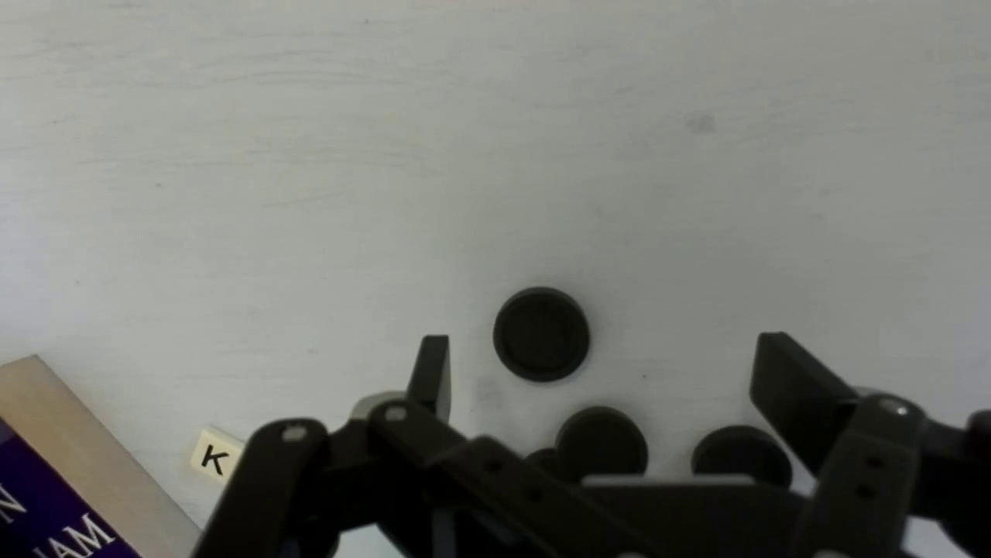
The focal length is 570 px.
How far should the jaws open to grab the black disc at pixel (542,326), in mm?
Just about 31 mm.

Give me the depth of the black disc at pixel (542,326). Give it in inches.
7.2 in.

